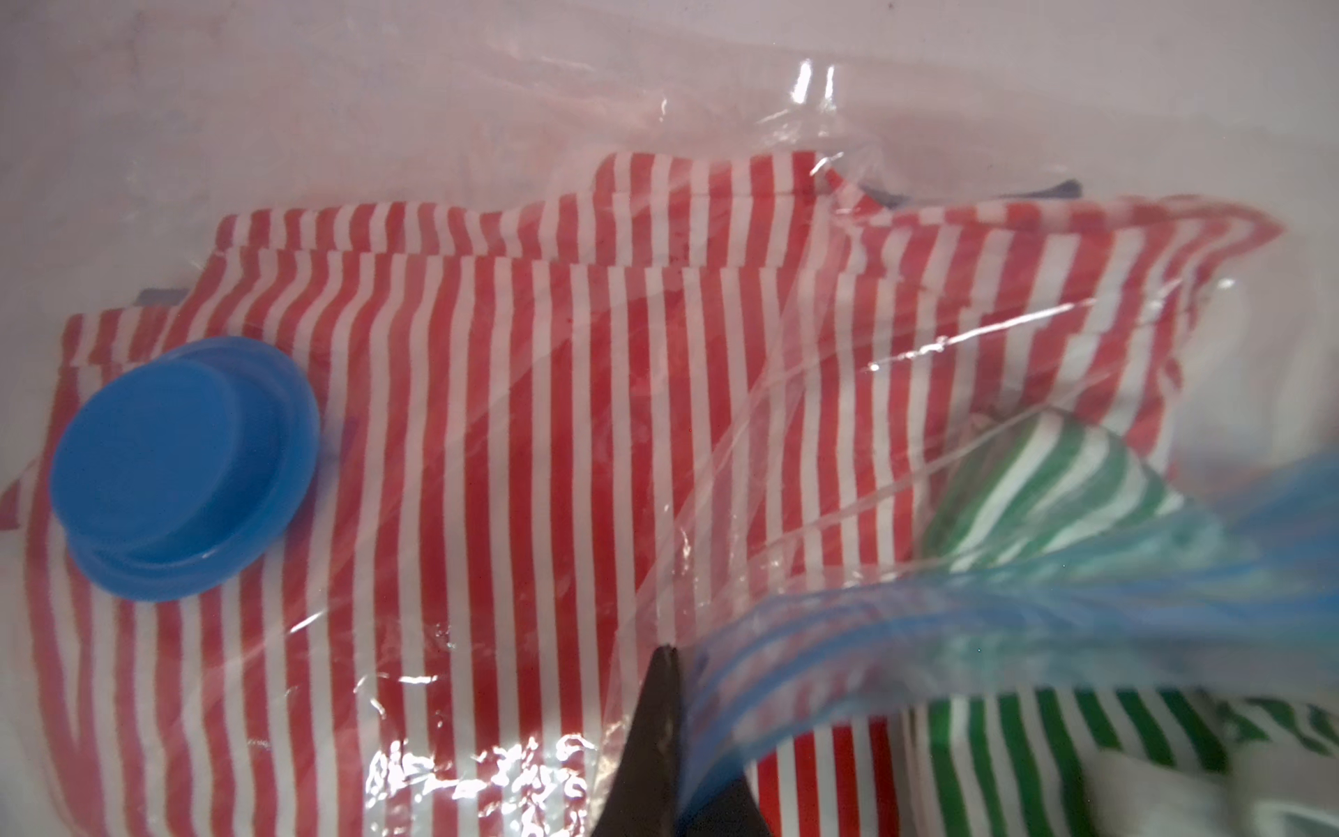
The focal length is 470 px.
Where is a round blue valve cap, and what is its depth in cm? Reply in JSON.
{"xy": [180, 471], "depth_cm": 10.0}
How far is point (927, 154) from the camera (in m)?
0.130
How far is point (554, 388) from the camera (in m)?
0.123
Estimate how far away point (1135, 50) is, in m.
0.140
